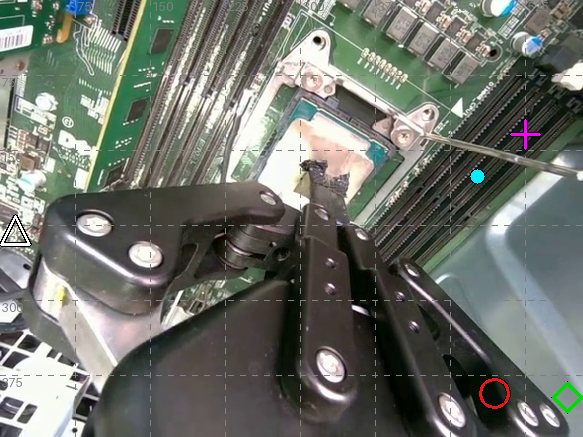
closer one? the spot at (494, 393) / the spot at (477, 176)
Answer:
The spot at (494, 393) is closer to the camera.
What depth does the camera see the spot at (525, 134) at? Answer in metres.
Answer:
0.155 meters or so.
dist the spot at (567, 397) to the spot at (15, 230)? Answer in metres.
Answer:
About 0.269 meters apart.
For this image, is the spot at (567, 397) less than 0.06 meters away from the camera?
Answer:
no
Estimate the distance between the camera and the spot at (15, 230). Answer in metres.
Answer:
The camera is 0.205 meters from the spot at (15, 230).
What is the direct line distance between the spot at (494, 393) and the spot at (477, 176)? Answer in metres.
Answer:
About 0.109 meters, straight-line.
